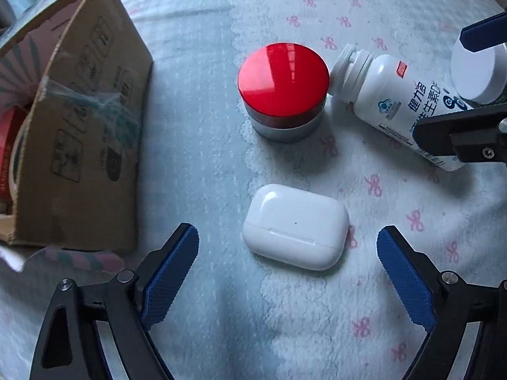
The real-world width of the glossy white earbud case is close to 5.6 cm.
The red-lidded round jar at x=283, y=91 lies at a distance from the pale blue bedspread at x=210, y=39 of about 11.0 cm.
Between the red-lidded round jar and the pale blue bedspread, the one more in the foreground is the red-lidded round jar.
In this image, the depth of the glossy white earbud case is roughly 12.5 cm.
